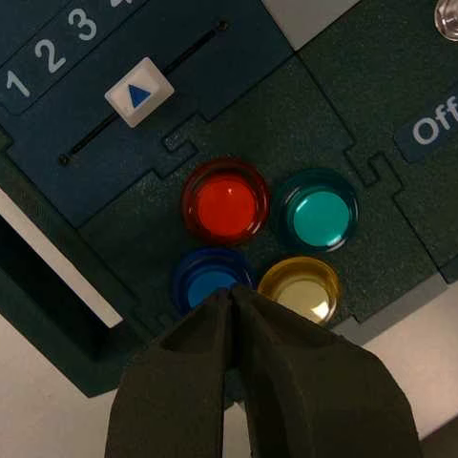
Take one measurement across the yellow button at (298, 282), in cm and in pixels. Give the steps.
Actual size ≈ 2.9 cm
Edge pixels: (270, 268), (338, 302)
Size in the image = sqrt((338 - 270)^2 + (302 - 268)^2) = 76 px
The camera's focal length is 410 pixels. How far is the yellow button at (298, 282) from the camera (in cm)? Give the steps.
Depth = focal length * actual size / size in the image = 410 * 2.9 / 76 = 15.6 cm
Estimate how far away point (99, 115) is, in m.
0.139
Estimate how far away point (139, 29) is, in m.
0.131
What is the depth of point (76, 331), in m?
0.170
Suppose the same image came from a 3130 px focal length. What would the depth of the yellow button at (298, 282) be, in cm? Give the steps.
Depth = focal length * actual size / size in the image = 3130 * 2.9 / 76 = 119.4 cm
